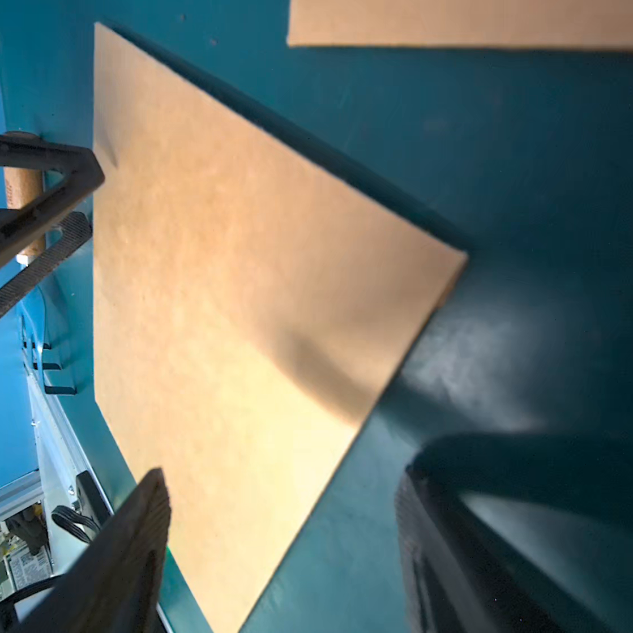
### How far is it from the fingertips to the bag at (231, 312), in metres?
It's 0.06 metres.

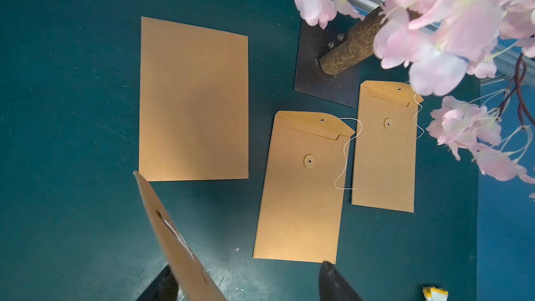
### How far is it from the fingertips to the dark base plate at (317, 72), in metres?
It's 0.39 metres.

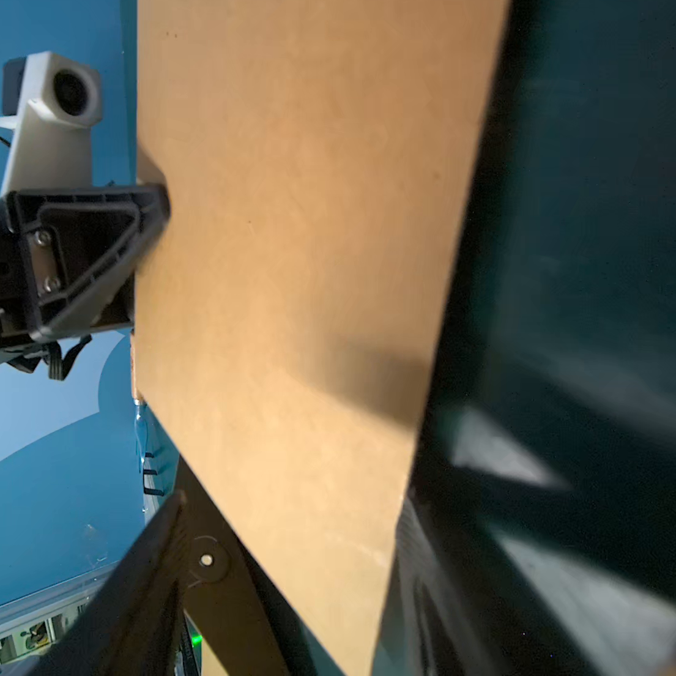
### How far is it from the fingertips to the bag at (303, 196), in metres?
It's 0.07 metres.

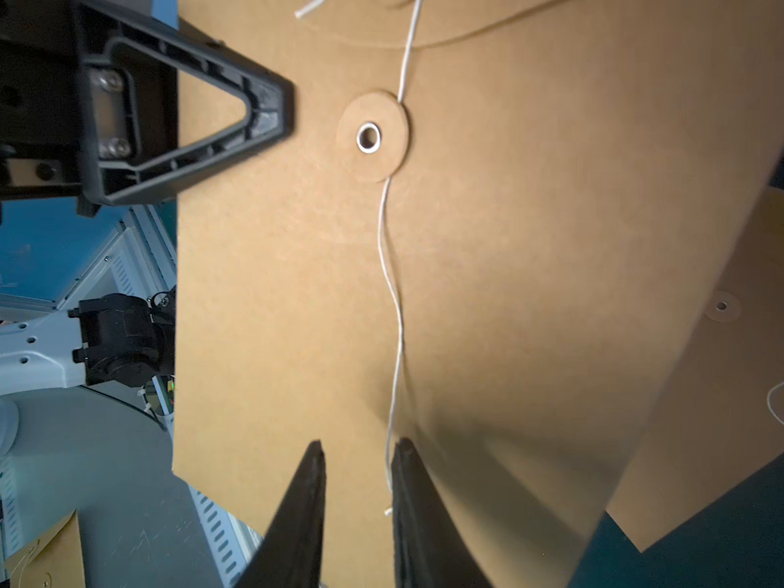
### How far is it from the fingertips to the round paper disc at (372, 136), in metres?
It's 0.09 metres.

